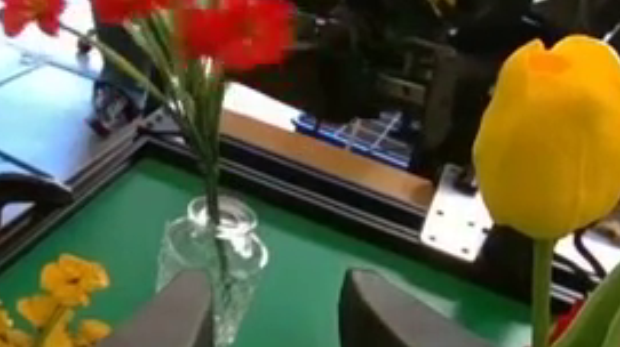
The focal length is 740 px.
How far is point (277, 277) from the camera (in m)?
0.610
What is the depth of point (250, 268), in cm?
50.1
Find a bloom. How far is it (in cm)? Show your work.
Position in the image: (554, 156)
Opposite edges: (554, 46), (554, 238)
Size in the image = 238 − 46 = 192 px
Real size ≈ 4.3 cm
Depth = focal length × real size / size in the image = 740 × 4.3 / 192 = 16.6 cm
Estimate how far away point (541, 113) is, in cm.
16.0
